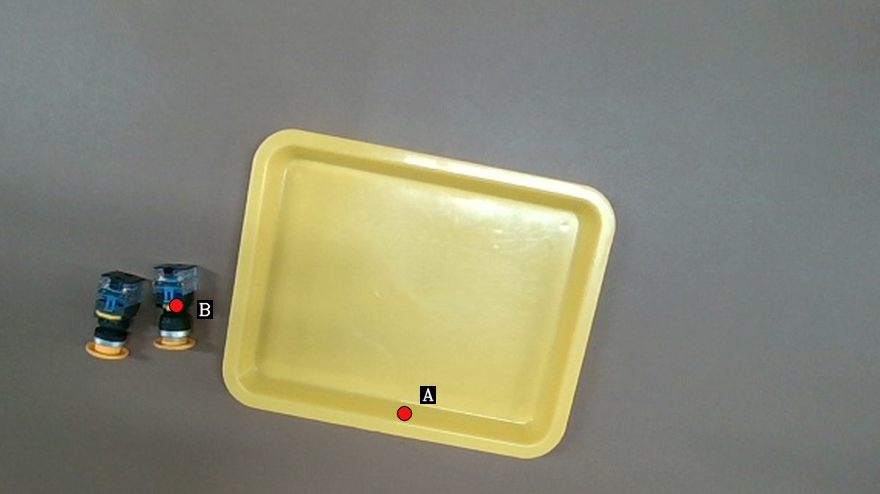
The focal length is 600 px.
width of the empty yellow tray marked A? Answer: 33.3 cm or so.
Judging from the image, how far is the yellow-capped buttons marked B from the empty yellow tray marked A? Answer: That's roughly 24.0 cm.
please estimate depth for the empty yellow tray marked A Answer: The depth is 58.3 cm.
